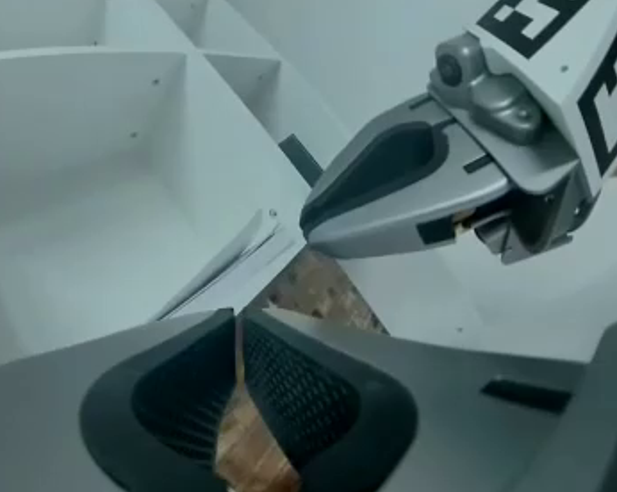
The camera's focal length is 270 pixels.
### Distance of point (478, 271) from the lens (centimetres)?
60.9 cm

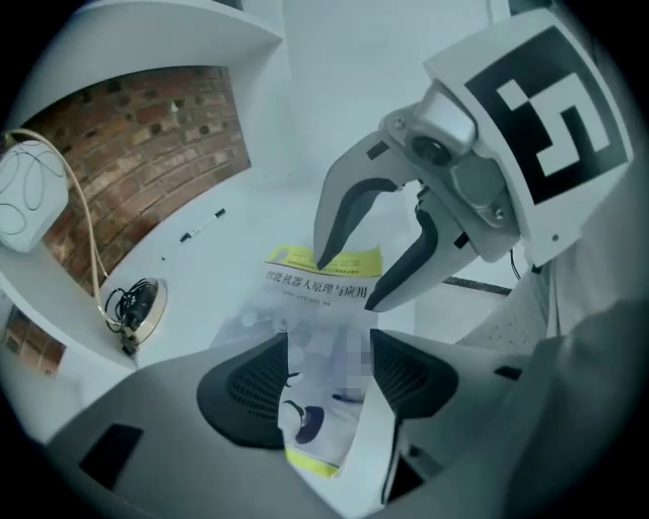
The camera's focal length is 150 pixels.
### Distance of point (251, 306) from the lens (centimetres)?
18.3 cm

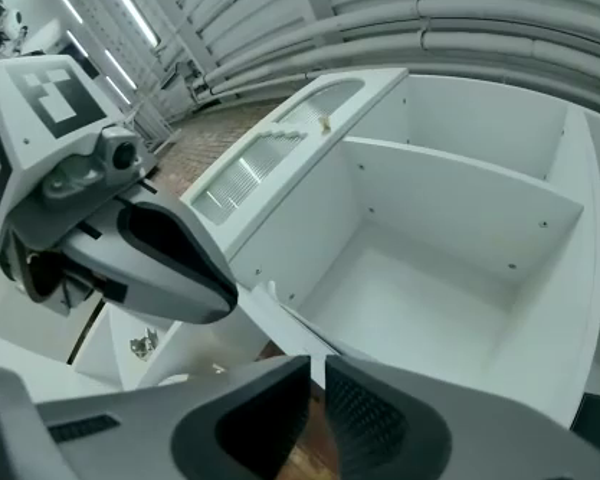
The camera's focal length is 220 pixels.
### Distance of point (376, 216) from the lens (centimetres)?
49.1 cm

